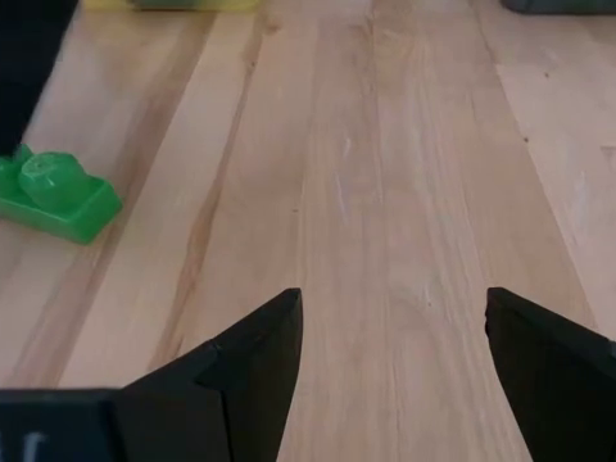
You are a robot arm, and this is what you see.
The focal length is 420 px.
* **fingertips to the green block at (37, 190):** Left: 16 centimetres, up: 1 centimetre, forward: 9 centimetres.
